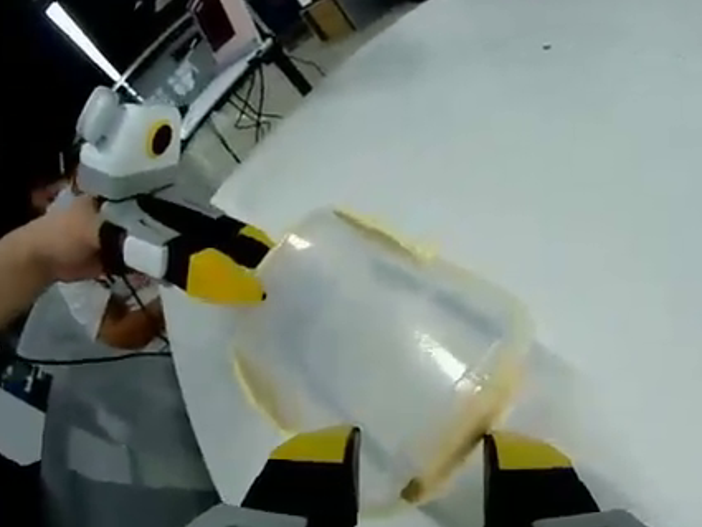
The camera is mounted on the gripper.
Checking the surface at (496, 170) against the surface at (175, 352), the farther from the camera turns out to be the surface at (175, 352).
Checking the surface at (159, 180) against the surface at (156, 392), the farther from the camera turns out to be the surface at (156, 392).
Checking the surface at (146, 164) against the surface at (578, 412), the farther from the camera turns out to be the surface at (146, 164).
Seen from the camera, the surface at (341, 152) lies at a depth of 16.9 inches.
